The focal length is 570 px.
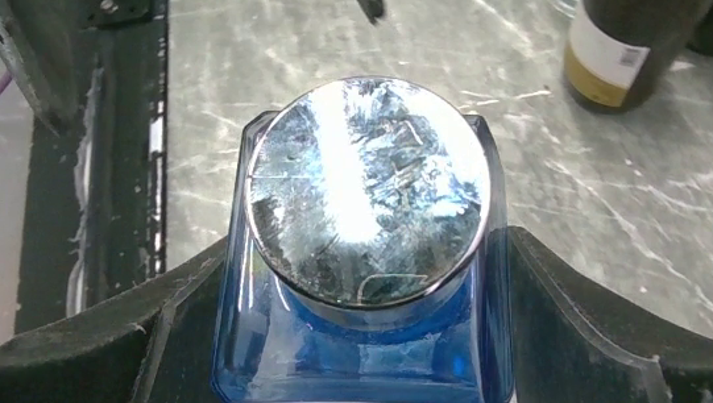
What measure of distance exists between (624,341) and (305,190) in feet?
0.153

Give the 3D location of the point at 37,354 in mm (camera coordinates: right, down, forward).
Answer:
(-36, 17, 69)

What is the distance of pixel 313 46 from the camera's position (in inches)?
19.38

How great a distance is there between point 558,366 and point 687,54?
427mm

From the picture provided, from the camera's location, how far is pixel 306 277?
80 millimetres

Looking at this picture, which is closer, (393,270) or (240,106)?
(393,270)

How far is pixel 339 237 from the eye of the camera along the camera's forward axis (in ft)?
0.263

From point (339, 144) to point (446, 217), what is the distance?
0.018 m

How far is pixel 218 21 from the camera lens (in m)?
0.519

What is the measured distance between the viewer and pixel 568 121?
42.7 cm

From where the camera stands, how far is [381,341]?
0.327 ft

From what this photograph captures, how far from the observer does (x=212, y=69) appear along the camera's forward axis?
1.659ft

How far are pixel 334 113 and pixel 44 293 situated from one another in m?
0.461

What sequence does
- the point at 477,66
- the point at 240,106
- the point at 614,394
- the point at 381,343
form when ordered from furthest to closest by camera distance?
the point at 240,106 → the point at 477,66 → the point at 381,343 → the point at 614,394

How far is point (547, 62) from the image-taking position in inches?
17.51

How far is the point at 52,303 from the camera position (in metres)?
0.465

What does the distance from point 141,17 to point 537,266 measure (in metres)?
0.512

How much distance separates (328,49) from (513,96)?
162 millimetres

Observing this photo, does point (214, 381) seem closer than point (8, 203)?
Yes

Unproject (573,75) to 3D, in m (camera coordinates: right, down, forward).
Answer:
(0.157, -0.091, 0.396)

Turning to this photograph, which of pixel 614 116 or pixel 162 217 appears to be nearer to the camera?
pixel 614 116

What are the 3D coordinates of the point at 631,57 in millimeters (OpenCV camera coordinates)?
(171, -89, 335)

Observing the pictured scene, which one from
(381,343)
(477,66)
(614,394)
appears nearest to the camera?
(614,394)
